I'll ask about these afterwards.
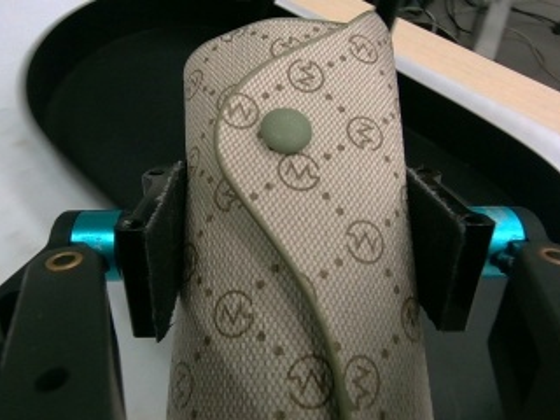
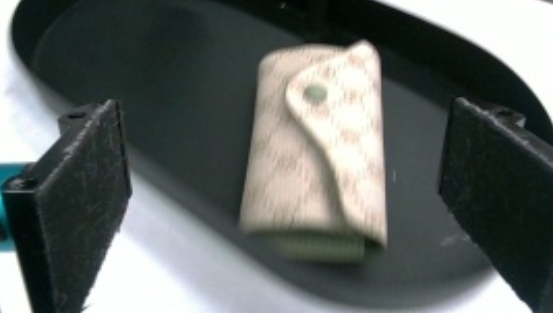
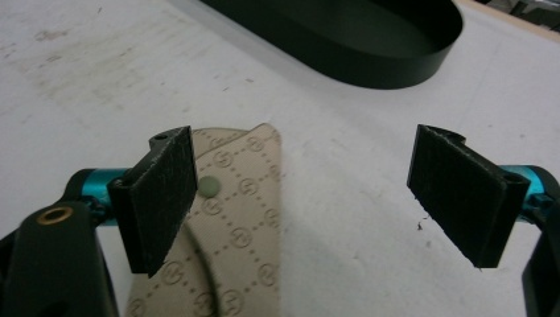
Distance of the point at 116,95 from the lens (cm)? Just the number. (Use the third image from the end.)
21.8
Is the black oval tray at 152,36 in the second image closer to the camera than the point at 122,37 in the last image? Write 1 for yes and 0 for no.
0
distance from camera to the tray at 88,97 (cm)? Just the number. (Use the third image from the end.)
21.5
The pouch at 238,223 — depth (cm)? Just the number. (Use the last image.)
12.1
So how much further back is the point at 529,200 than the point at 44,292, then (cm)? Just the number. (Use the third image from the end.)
13.5
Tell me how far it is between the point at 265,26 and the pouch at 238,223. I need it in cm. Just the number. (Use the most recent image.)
17.6
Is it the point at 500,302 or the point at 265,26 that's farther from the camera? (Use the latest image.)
point at 265,26
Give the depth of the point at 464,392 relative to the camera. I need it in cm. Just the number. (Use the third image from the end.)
15.3
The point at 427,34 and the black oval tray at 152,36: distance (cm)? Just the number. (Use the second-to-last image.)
16.3
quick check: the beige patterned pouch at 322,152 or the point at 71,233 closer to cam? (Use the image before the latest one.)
point at 71,233
